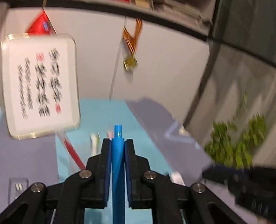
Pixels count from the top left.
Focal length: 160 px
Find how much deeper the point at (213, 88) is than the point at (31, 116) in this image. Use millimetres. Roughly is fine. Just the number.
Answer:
616
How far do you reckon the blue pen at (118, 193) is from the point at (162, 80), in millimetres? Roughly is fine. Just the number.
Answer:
766
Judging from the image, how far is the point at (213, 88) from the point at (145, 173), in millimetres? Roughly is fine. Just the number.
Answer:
987
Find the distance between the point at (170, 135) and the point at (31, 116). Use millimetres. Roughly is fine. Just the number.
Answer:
391
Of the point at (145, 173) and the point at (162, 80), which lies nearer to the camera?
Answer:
point at (145, 173)
